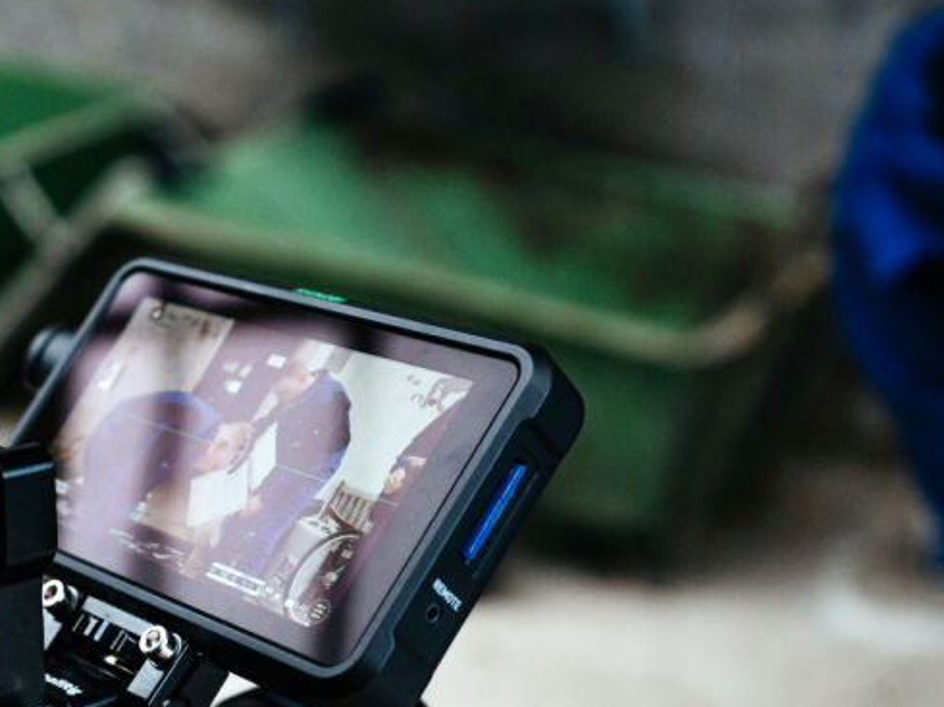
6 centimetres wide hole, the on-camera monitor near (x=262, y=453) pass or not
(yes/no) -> no
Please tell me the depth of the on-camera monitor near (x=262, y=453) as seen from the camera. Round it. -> 59 centimetres
